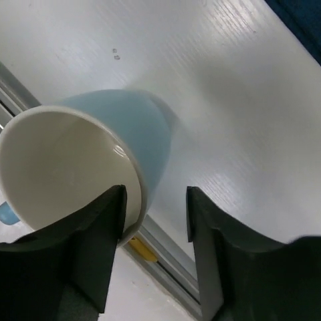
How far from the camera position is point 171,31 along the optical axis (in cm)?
18.4

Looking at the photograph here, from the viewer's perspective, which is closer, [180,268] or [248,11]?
[248,11]

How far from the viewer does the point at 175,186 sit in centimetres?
23.0

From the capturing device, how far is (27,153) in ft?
0.479

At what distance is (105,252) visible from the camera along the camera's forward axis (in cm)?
12.3

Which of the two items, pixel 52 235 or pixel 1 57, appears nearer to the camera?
pixel 52 235

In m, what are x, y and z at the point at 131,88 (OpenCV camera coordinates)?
(-0.023, -0.057, 0.208)

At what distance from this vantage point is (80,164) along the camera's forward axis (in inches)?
7.07

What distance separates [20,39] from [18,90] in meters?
0.044

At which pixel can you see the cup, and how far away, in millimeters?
(146, 127), 149 millimeters

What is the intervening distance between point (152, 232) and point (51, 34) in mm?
195

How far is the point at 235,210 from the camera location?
224 mm

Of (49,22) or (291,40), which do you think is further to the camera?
(49,22)

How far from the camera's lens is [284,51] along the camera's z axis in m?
0.170

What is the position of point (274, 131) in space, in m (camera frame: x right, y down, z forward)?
(0.083, -0.021, 0.191)

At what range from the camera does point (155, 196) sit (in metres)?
0.240

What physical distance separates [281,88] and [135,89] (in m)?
0.107

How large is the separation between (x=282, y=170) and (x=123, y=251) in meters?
0.171
